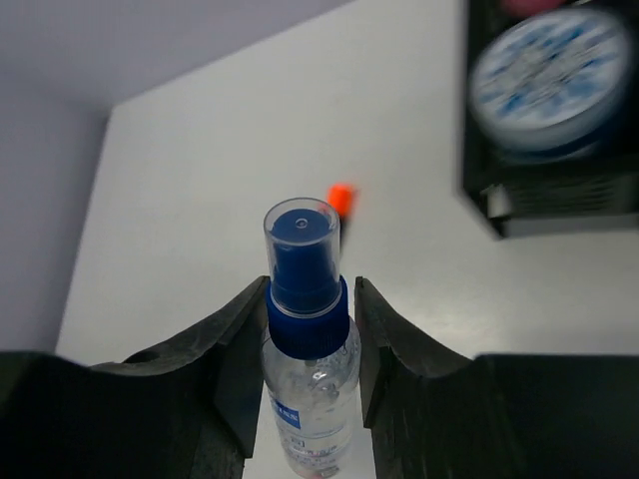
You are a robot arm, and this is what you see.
Prompt: From this vantage point, how far off is the point at [297, 292]? Use centimeters. Use a full sentence.
Response: In camera coordinates, the point at [297, 292] has a depth of 10.9 cm.

Prompt: What's the range from the camera to the point at [190, 406]? Use centimeters. Use a full sentence.
Response: In this image, the depth of the point at [190, 406] is roughly 6.1 cm.

Prompt: Find the distance between the point at [154, 324] and the camera. Use centimeters. Use a full sentence.
Response: Measured from the camera, the point at [154, 324] is 57.1 cm away.

Prompt: camera to the point at [344, 183] distance pls
Use centimeters. Use a full sentence.
Response: The estimated depth of the point at [344, 183] from the camera is 44.0 cm.

Prompt: Tell me the distance from the camera to the point at [236, 442]. Use centimeters. Use a full sentence.
Response: Along the camera's viewing axis, the point at [236, 442] is 9.1 cm out.

Prompt: The point at [97, 200] is how far from the camera? Use centimeters. Use a full sentence.
Response: The z-distance from the camera to the point at [97, 200] is 77.2 cm.

Prompt: Let me know the depth of the point at [142, 309]. Use centimeters. Use a full sentence.
Response: The distance from the camera to the point at [142, 309] is 59.6 cm.

Prompt: Say how far the point at [236, 442] is from the point at [344, 183]. Use centimeters. Reply in plain English.
Response: Straight-line distance, the point at [236, 442] to the point at [344, 183]: 36.7 cm.

